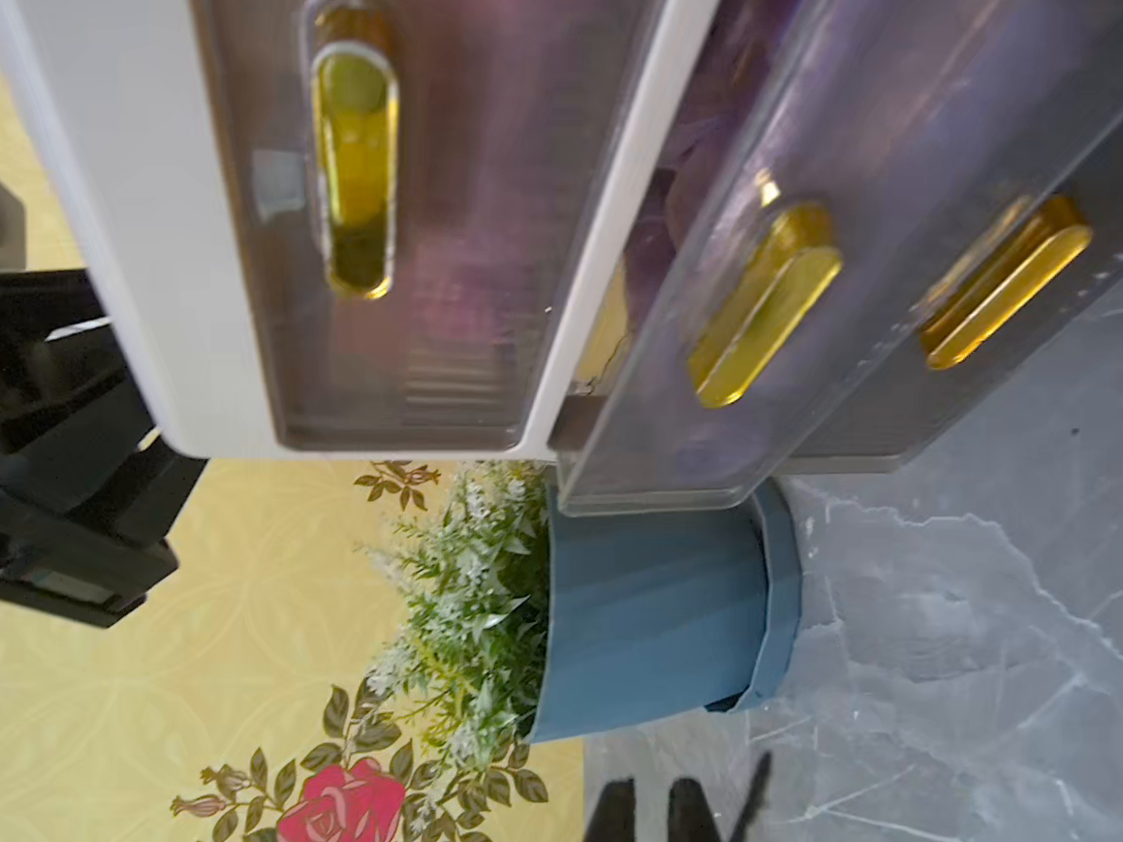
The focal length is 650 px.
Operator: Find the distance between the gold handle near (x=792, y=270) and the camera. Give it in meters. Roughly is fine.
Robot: Estimated at 0.11 meters.
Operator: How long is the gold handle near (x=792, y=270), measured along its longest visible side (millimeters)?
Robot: Roughly 45 millimeters.
